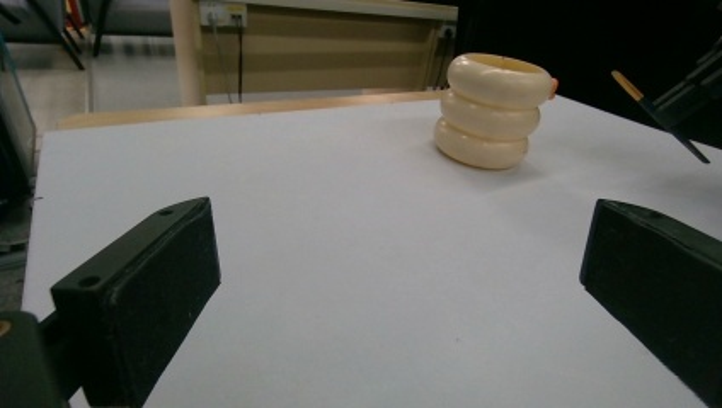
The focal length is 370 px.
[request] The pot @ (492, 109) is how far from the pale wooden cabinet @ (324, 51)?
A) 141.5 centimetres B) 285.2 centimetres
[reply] A) 141.5 centimetres
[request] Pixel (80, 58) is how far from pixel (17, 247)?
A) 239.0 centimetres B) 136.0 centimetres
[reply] A) 239.0 centimetres
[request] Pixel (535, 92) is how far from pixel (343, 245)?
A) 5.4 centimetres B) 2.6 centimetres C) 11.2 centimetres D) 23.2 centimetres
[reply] D) 23.2 centimetres
